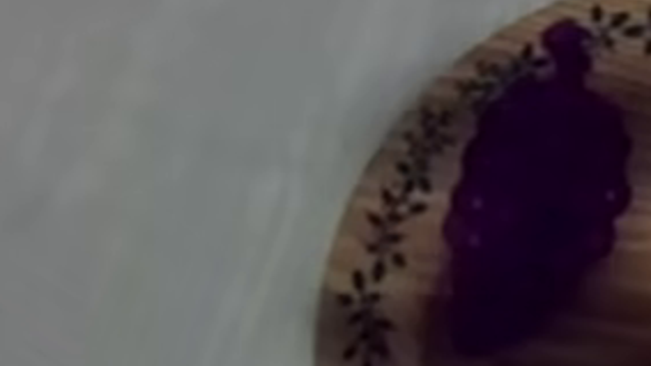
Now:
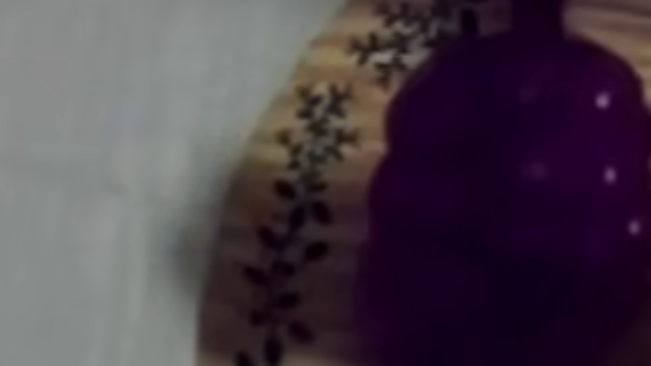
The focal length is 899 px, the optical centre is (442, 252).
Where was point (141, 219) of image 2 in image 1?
[299, 182]
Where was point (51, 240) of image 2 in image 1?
[230, 190]
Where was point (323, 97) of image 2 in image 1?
[436, 114]
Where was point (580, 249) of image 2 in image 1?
[577, 198]
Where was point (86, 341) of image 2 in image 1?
[241, 261]
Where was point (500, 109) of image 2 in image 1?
[541, 114]
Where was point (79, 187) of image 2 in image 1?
[258, 157]
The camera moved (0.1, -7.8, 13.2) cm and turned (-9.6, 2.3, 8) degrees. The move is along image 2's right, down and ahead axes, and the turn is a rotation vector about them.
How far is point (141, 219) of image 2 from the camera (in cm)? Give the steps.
Same point in image 1: (299, 182)
Lens distortion: too large to triangulate
Depth ≈ 25.7 cm
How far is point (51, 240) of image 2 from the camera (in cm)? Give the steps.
Same point in image 1: (230, 190)
Lens distortion: too large to triangulate
Depth ≈ 26.6 cm
